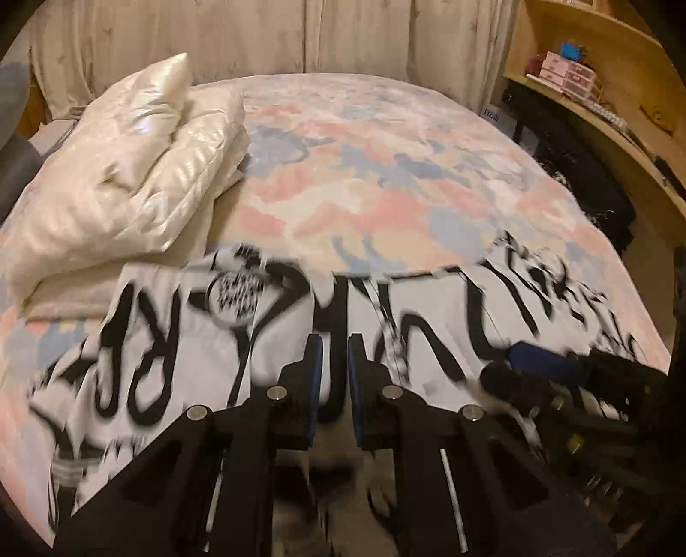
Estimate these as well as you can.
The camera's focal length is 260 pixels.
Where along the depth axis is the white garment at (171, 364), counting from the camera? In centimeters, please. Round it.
16 cm
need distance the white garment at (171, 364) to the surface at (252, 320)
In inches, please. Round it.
3 in
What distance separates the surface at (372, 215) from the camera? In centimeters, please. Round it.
34 cm
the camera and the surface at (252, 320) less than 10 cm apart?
no
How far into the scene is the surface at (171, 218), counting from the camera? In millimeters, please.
175 mm
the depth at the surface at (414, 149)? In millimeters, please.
500 mm
